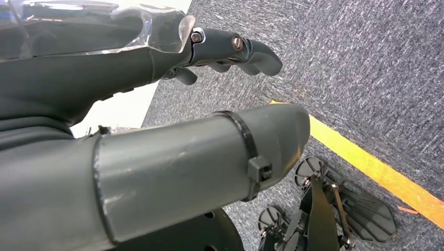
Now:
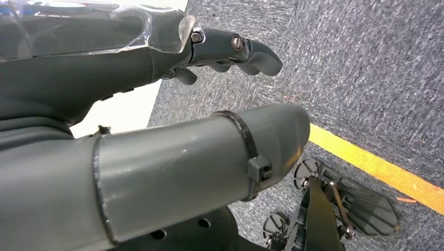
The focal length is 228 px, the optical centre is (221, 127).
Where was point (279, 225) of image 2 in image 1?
[275, 218]
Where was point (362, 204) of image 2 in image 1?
[362, 209]
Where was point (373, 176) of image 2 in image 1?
[377, 182]
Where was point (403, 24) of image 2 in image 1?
[435, 25]
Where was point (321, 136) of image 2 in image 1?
[328, 136]
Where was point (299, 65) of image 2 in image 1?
[314, 58]
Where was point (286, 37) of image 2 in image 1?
[303, 27]
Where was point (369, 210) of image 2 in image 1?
[368, 216]
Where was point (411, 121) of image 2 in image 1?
[425, 132]
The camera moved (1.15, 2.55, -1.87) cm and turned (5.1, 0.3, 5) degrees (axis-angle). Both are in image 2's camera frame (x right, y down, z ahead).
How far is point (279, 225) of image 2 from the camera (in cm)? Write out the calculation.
Same point in image 1: (275, 218)
Lens distortion: small
Corrected for the turn = (275, 218) rotated by (-5.1, -0.3, -5) degrees = (285, 237)
Parallax in y = 237 - 225 = 12 px
Pixels from centre = 237 - 127 = 110 px
Depth = (focal length * move down - pixels from centre * move ahead) / parallax = (228 * 2.55 - 110 * (-1.87)) / 12 = (581.4 - (-205.7)) / 12 = 787.1 / 12 = 65.6 cm
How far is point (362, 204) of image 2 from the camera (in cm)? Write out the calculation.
Same point in image 1: (362, 209)
Lens distortion: small
Corrected for the turn = (362, 209) rotated by (-5.1, -0.3, -5) degrees = (373, 219)
Parallax in y = 219 - 204 = 15 px
Pixels from centre = 219 - 127 = 92 px
Depth = (focal length * move down - pixels from centre * move ahead) / parallax = (228 * 2.55 - 92 * (-1.87)) / 15 = (581.4 - (-172.04)) / 15 = 753.44 / 15 = 50.2 cm
